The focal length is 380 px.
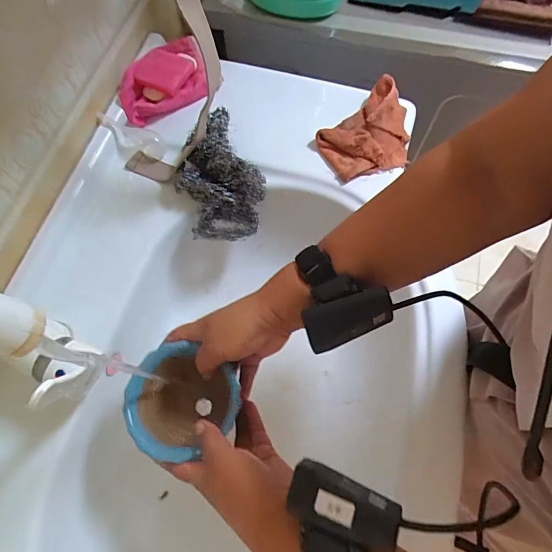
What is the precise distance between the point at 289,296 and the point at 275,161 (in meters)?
0.437

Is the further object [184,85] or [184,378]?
[184,85]

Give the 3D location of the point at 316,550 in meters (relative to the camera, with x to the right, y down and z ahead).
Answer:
(0.025, 0.168, 0.235)

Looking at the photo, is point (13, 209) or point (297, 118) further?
point (297, 118)

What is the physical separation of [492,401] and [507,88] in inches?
19.98

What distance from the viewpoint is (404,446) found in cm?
42.6

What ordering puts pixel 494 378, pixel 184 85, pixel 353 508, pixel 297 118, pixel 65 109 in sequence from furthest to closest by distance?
pixel 297 118 → pixel 184 85 → pixel 65 109 → pixel 494 378 → pixel 353 508

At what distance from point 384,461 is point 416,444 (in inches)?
1.58

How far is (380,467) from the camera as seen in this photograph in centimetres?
42.5

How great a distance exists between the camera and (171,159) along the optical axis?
51.5cm

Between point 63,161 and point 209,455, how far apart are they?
0.378 metres

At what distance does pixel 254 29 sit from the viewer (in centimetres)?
59.4

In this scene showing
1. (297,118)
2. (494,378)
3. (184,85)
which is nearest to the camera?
(494,378)

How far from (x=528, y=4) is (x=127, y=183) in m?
0.621

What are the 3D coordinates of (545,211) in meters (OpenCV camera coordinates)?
(0.189, -0.045, 0.269)

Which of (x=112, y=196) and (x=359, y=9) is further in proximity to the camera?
(x=359, y=9)

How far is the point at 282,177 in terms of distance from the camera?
0.490 metres

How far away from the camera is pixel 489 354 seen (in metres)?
0.349

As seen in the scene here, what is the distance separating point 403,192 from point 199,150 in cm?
26.8

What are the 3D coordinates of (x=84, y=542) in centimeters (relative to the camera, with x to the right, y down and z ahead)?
(-19.7, 27.4, 39.4)

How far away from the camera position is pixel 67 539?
0.389 m

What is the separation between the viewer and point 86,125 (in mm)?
488

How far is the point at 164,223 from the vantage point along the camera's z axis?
47.6 cm
